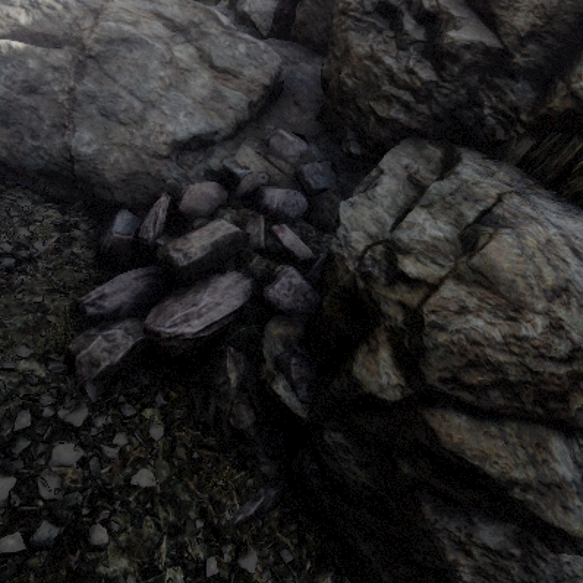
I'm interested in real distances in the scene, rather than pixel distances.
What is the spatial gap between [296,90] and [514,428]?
6588mm

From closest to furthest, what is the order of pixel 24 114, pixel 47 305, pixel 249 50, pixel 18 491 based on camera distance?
pixel 18 491 < pixel 47 305 < pixel 24 114 < pixel 249 50

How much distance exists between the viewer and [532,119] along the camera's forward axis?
215 inches

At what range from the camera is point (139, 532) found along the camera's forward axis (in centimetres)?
389

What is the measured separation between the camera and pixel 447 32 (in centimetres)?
571

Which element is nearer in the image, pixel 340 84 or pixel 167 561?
pixel 167 561

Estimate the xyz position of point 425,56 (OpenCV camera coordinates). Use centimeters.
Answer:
(168, -304, 612)

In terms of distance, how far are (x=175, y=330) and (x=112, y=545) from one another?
6.46 feet

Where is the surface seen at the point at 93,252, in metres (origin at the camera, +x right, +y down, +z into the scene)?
(-2.74, -0.54, 6.10)

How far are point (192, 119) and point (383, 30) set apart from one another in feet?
9.89

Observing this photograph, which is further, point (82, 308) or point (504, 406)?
point (82, 308)

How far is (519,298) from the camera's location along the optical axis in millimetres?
3952

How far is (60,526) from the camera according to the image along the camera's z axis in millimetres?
3576

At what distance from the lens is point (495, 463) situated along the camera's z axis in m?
3.84

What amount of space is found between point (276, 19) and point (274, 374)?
8293 millimetres

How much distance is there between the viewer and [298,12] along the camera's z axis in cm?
911

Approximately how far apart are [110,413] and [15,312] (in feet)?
5.47

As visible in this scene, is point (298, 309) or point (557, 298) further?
point (298, 309)

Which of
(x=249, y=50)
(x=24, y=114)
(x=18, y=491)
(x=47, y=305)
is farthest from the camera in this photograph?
(x=249, y=50)

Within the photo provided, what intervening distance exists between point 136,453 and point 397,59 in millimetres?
5733

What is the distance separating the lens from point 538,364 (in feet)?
12.6

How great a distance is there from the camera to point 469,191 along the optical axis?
476 cm

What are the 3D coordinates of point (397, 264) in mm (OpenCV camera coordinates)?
(860, -244, 4099)
